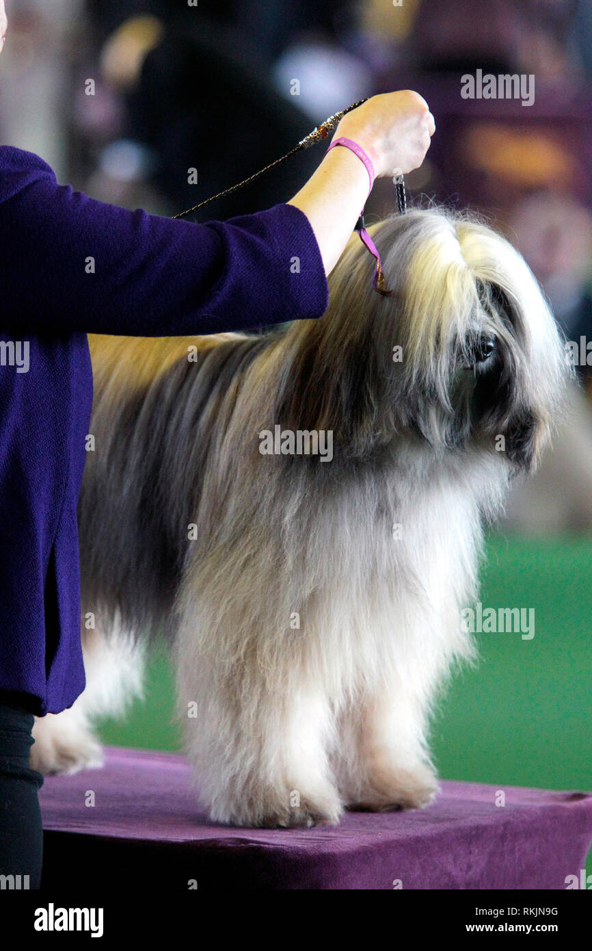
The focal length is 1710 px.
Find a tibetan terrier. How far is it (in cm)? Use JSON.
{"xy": [313, 523], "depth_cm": 160.5}
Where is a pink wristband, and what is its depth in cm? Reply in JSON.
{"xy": [359, 155], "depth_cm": 141.3}
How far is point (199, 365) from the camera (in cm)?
178.0
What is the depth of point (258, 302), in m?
1.316
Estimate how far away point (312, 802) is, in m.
1.630
